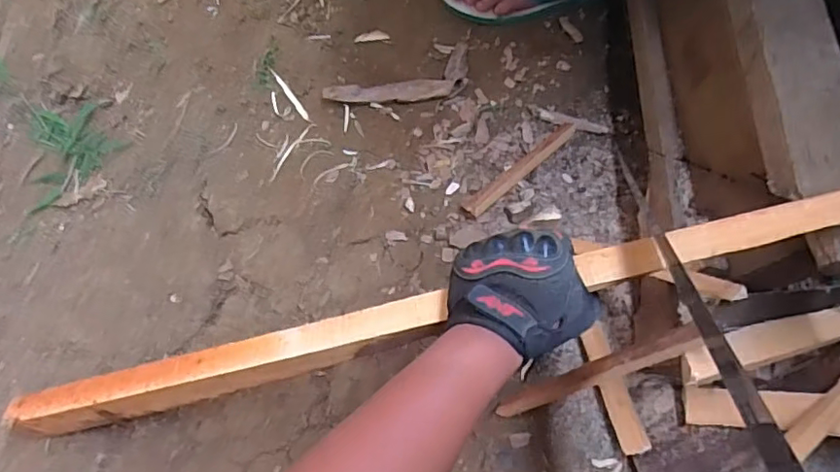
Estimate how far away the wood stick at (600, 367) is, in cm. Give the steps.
Opposite edges: (495, 412), (699, 334)
Actual span ≈ 21.1 cm
Span in the image = √((699 - 495)² + (412 - 334)²) = 218 px
Focal length ≈ 580 px
Distance = focal length · actual span / span in the image = 580 · 21.1 / 218 = 56.1 cm
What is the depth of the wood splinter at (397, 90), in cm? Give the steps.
Opposite edges: (321, 97), (456, 86)
Actual span ≈ 18.1 cm
Span in the image = √((456 - 321)² + (97 - 86)²) = 135 px
Distance = focal length · actual span / span in the image = 580 · 18.1 / 135 = 77.8 cm
